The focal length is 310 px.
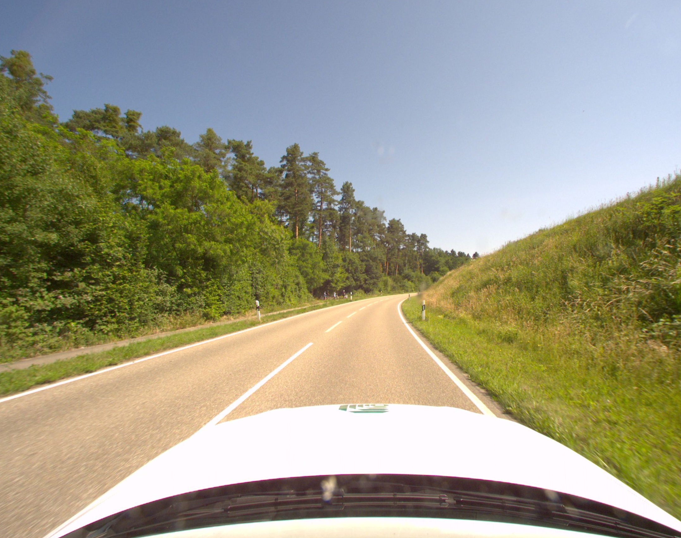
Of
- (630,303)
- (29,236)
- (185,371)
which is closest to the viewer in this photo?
(185,371)

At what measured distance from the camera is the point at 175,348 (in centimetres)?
816

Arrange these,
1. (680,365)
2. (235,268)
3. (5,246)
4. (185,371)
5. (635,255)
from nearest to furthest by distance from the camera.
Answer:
(680,365), (185,371), (635,255), (5,246), (235,268)

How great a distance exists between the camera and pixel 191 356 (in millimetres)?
7149

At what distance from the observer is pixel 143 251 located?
13.4 m

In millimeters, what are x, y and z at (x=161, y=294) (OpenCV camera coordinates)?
(-8057, 1182, 14340)

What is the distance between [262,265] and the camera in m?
24.2

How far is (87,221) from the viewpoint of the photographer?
11361mm

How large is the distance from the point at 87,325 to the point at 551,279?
1676cm

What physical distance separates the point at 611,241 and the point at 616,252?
2.08 meters

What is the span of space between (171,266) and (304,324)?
8.35 m

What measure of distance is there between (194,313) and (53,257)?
598 cm

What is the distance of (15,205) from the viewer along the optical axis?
10.2m

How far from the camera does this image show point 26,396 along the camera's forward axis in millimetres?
4562

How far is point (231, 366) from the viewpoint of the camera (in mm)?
6075

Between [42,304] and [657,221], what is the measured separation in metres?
18.4

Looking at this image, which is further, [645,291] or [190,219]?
[190,219]

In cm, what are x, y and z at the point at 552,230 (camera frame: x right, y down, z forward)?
(1141, -203, 1584)

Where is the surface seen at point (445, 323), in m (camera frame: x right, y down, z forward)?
(4.29, 2.18, 12.05)

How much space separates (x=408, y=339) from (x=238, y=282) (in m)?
14.4

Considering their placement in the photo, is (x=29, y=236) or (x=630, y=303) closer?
(x=630, y=303)

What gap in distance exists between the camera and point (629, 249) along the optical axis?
28.2ft

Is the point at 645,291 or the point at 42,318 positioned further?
the point at 42,318
